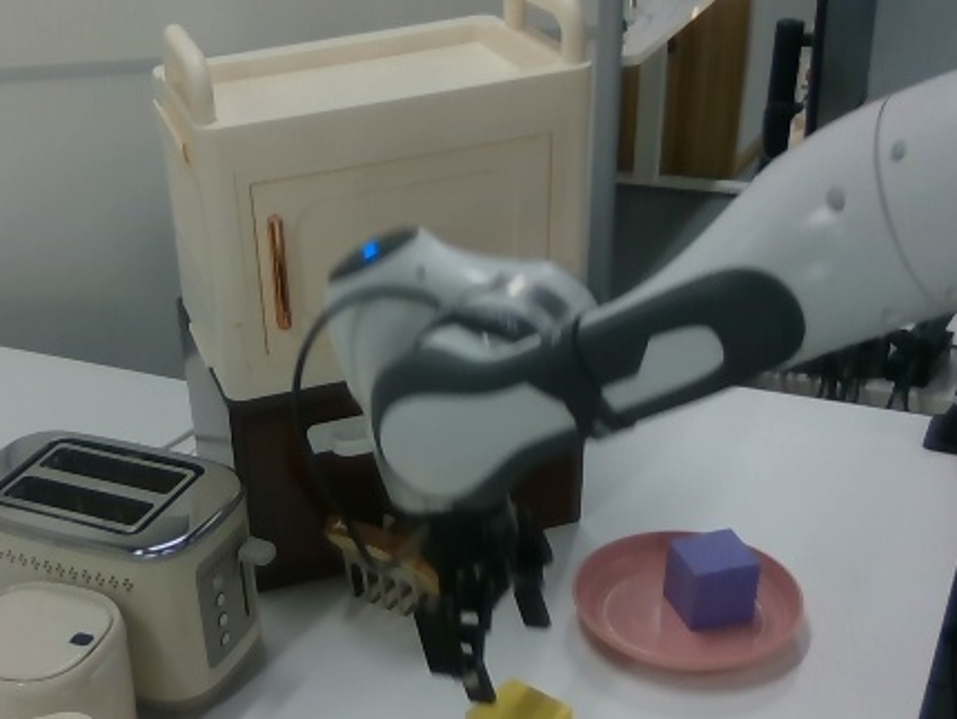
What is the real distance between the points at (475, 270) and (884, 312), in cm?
25.8
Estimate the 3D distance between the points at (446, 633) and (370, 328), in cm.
22.7
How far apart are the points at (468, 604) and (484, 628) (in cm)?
2.1
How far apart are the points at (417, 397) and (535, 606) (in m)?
0.34
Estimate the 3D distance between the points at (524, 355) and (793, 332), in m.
0.14
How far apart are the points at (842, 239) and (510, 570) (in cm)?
40.7
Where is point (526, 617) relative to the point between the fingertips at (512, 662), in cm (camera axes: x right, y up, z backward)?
1.5, 3.2, -2.7
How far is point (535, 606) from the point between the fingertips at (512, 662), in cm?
4.8
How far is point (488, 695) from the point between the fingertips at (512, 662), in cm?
5.1
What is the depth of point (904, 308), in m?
0.66
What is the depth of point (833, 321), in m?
0.66
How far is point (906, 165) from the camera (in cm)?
61.9
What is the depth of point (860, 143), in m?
0.64
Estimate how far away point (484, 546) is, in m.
0.95
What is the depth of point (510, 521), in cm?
95.8
